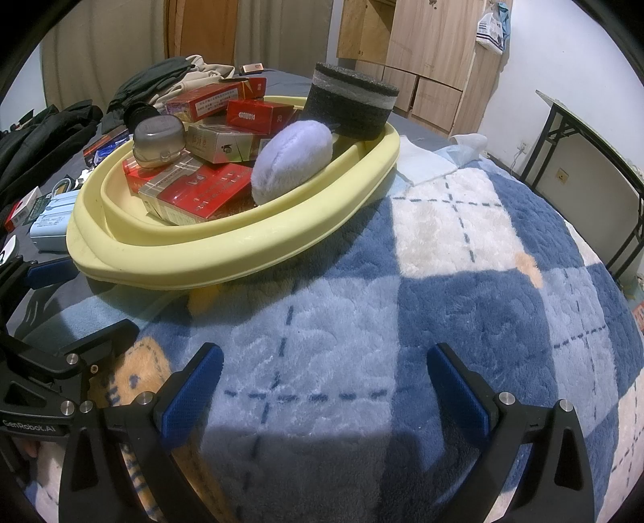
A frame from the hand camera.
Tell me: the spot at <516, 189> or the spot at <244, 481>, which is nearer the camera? The spot at <244, 481> is the nearer one.
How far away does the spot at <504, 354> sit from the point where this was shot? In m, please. That's 0.108 m.
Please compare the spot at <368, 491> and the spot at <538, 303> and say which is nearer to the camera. It looks like the spot at <368, 491> is nearer.
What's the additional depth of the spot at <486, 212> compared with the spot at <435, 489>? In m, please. Something like 0.091 m.
